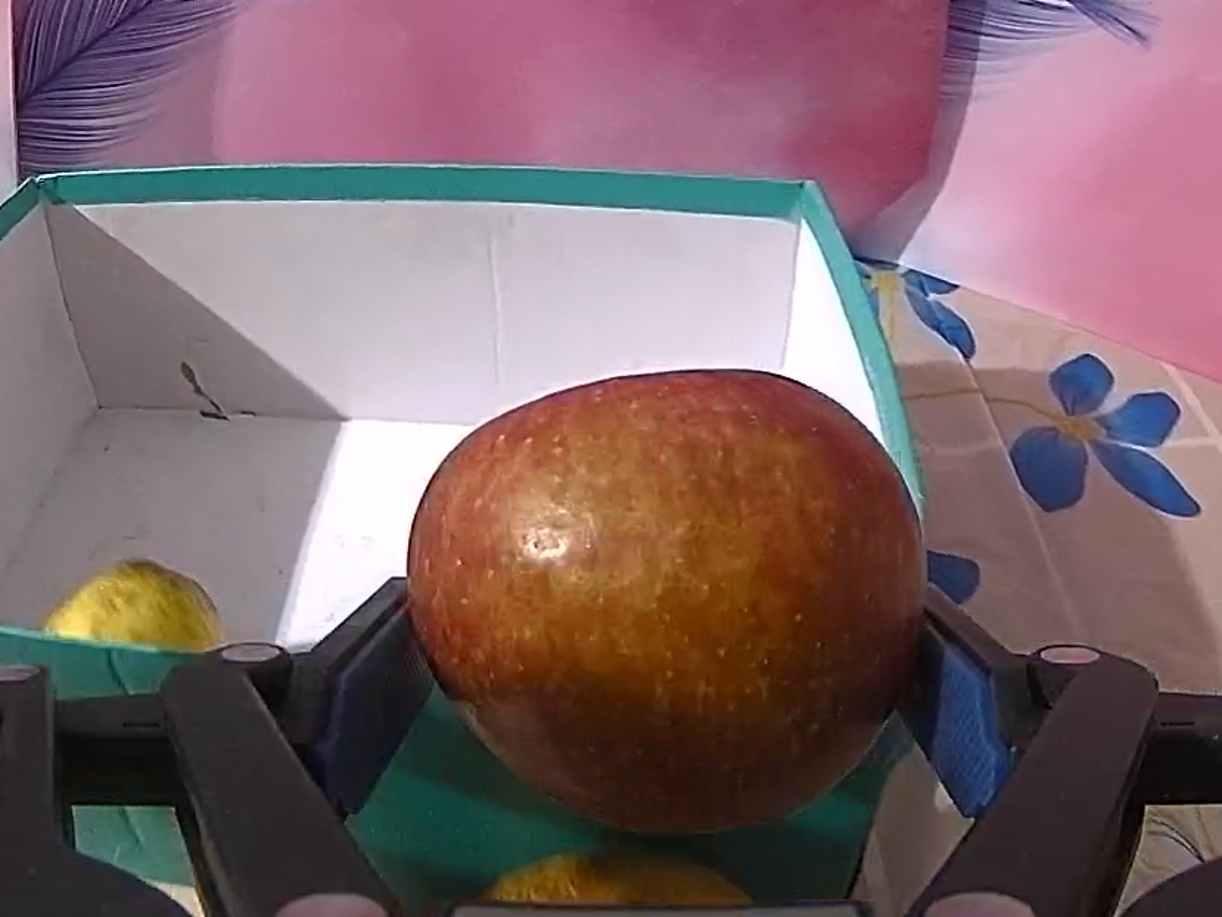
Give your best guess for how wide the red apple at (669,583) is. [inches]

I'd estimate 2.2 in.

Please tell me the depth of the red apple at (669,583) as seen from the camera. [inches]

Roughly 4.1 in.

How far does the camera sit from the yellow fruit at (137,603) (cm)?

About 26.2 cm from the camera.

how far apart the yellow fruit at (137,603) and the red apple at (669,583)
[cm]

My estimate is 21.5 cm.

